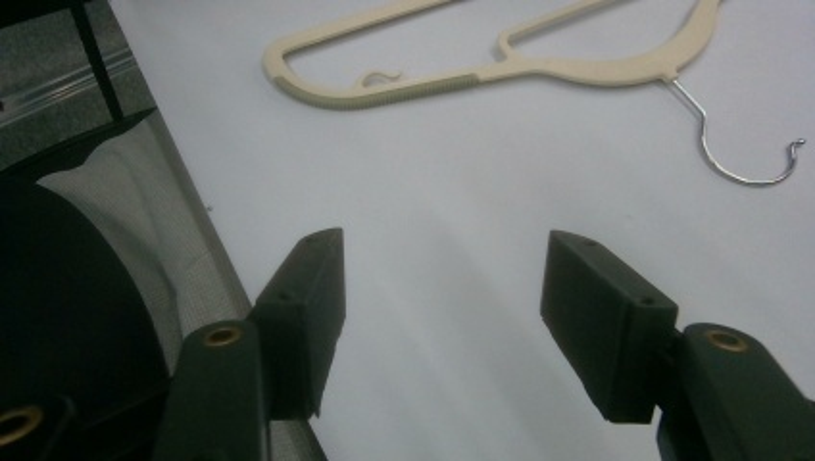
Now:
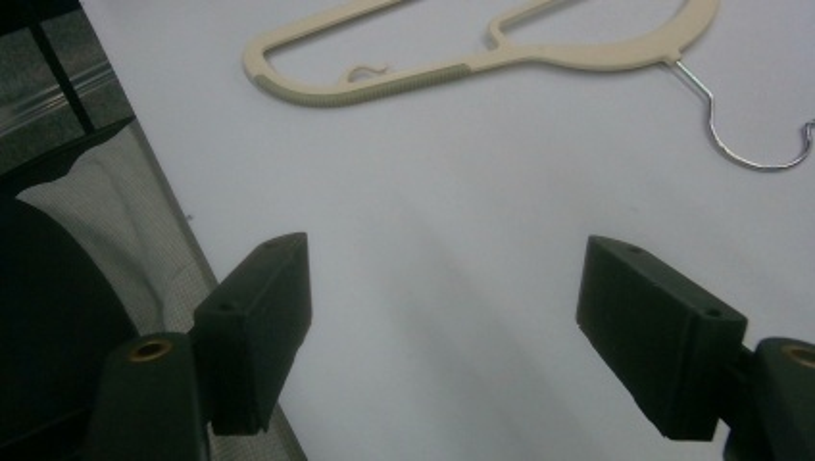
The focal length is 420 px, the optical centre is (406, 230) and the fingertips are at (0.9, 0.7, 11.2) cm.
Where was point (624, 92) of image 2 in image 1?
[623, 107]
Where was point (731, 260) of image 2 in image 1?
[716, 267]
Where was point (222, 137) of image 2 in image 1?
[241, 133]
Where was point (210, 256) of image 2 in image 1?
[228, 247]
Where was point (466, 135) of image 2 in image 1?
[472, 141]
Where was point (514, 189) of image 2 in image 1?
[516, 194]
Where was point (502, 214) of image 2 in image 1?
[504, 217]
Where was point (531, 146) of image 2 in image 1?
[533, 155]
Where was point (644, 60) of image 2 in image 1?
[643, 77]
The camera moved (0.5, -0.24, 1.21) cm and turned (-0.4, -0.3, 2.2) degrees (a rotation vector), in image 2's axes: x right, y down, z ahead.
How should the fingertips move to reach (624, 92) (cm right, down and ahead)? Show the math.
Match in image 1: (623, 107)
Lens distortion: small
Corrected for the turn = (623, 107) rotated by (0.4, 0.3, -2.2) degrees = (621, 95)
Parallax in x = 621 - 624 = -3 px, too small to triangulate
Depth ~ 22.3 cm
Right of the camera = (x - centre x) * depth / focal length = (624 - 406) * 22.3 / 420 = 11.6 cm
Down from the camera = (y - centre y) * depth / focal length = (92 - 230) * 22.3 / 420 = -7.3 cm
Offset = (right, down, depth) - fingertips = (11.6, -7.3, 22.3) - (0.9, 0.7, 11.2) = (10.7, -8.0, 11.1) cm
Would closing now pinch that exact spot? no
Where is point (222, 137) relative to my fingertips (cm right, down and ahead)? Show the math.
Match in image 1: (241, 133)
Lens distortion: small
Corrected for the turn = (241, 133) rotated by (0.4, 0.3, -2.2) degrees = (240, 136)
Parallax in x = 240 - 222 = 18 px
Pixels from centre = 240 - 406 = -166 px
Depth = (focal length * move right - pixels from centre * move ahead) / parallax = (420 * 0.5 - (-166) * 1.21) / 18 = (210 - (-200.86)) / 18 = 410.86 / 18 = 22.8 cm
Right of the camera = (x - centre x) * depth / focal length = (222 - 406) * 22.8 / 420 = -10.0 cm
Down from the camera = (y - centre y) * depth / focal length = (137 - 230) * 22.8 / 420 = -5.0 cm
Offset = (right, down, depth) - fingertips = (-10.0, -5.0, 22.8) - (0.9, 0.7, 11.2) = (-10.9, -5.7, 11.6) cm
Would closing now pinch that exact spot? no
